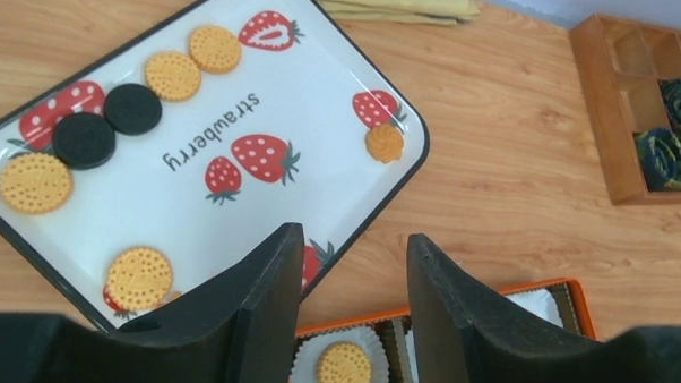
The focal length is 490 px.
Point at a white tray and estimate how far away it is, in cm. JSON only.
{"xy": [319, 83], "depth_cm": 50.6}
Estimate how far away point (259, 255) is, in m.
0.115
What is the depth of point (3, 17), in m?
0.402
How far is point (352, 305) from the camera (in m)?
0.454
